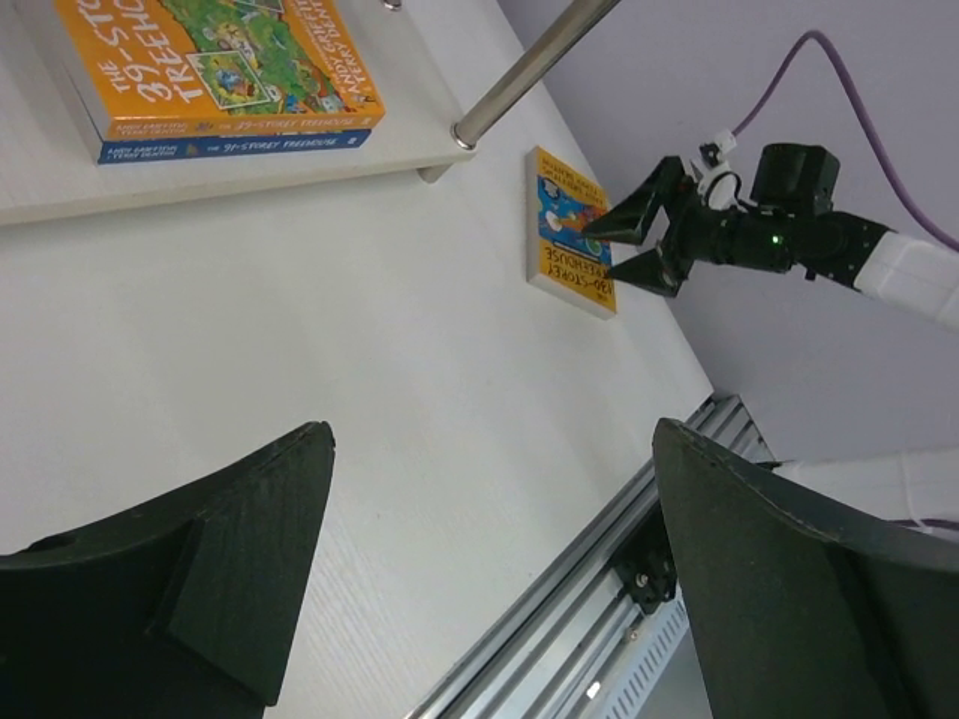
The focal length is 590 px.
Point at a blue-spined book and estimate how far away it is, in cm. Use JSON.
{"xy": [177, 149], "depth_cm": 36.1}
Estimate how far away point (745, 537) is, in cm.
9.4
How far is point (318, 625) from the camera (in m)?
0.391
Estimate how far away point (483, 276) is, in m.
0.616
